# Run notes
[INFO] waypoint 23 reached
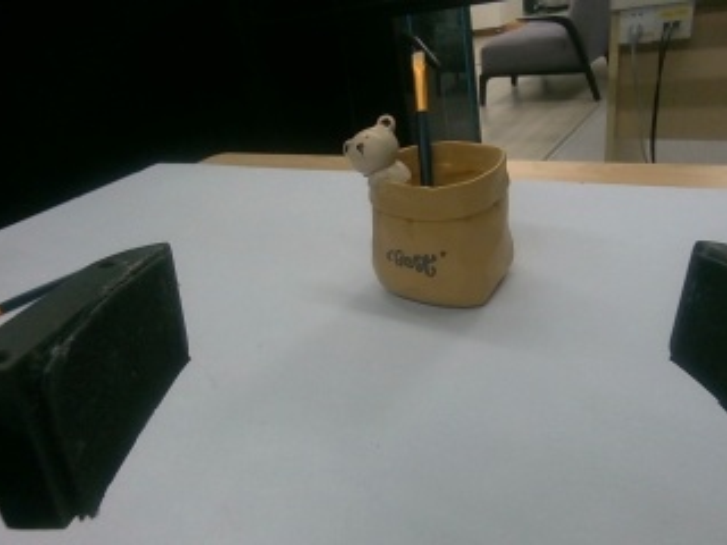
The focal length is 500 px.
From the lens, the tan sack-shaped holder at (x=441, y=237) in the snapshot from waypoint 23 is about 26 cm away.
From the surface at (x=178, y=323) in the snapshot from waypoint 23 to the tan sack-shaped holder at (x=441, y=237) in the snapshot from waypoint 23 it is 19 cm.
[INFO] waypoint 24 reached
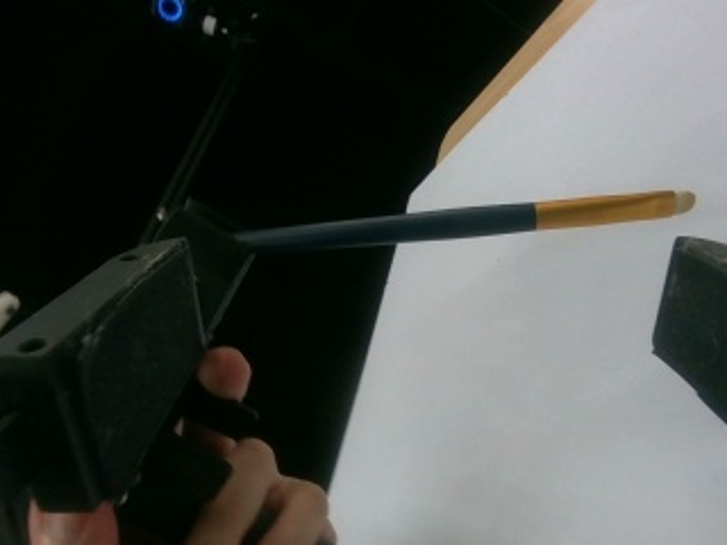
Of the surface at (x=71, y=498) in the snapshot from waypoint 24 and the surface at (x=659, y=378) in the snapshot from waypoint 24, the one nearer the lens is the surface at (x=71, y=498) in the snapshot from waypoint 24.
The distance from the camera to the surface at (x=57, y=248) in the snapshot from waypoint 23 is 51 cm.
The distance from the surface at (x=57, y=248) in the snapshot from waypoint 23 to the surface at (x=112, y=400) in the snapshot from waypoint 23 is 51 cm.
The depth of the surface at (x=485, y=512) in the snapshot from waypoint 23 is 17 cm.
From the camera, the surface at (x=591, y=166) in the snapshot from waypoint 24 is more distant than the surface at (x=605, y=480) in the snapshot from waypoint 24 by 9 cm.
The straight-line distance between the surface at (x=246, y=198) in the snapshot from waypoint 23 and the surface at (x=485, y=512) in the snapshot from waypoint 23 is 43 cm.
